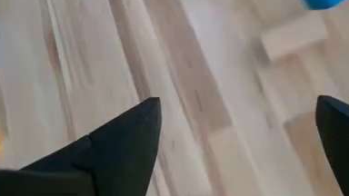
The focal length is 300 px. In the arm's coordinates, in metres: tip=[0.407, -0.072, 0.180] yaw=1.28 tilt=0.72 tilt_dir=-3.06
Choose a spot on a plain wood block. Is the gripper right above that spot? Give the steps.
Plain wood block: at (295, 37)
Going straight down, the gripper lands at: (282, 133)
Offset right in the picture ≈ 0.018 m
Offset up in the picture ≈ 0.090 m
Picture right, in the arm's axes = (cos(yaw), sin(yaw)) = (cos(1.28), sin(1.28)) = (0.287, 0.958)
Picture up, in the arm's axes = (-sin(yaw), cos(yaw)) = (-0.958, 0.287)
Move = offset right · picture right + offset up · picture up = 0.018 · (0.287, 0.958) + 0.090 · (-0.958, 0.287) = (-0.081, 0.043) m
Target = tip + move = (0.407, -0.072) + (-0.081, 0.043) = (0.326, -0.029) m
Distance to move = √((-0.081)² + 0.043²) = 0.092 m
Lined up (within 0.02 m)? 0.092 ≥ 0.02, so no
